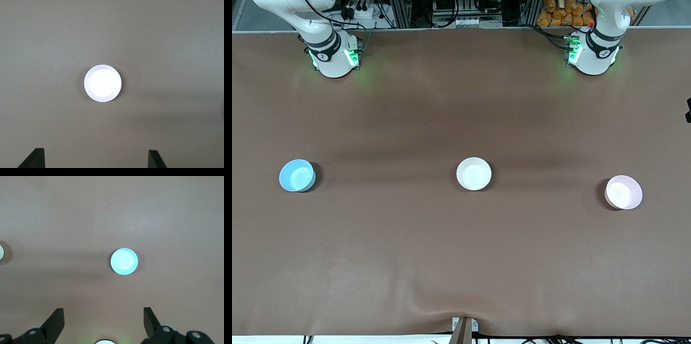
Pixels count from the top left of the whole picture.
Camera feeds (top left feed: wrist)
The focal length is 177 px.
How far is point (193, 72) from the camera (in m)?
0.594
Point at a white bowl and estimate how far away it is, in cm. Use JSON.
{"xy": [103, 82], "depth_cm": 60.4}
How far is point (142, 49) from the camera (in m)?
0.591
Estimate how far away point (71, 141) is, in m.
0.625
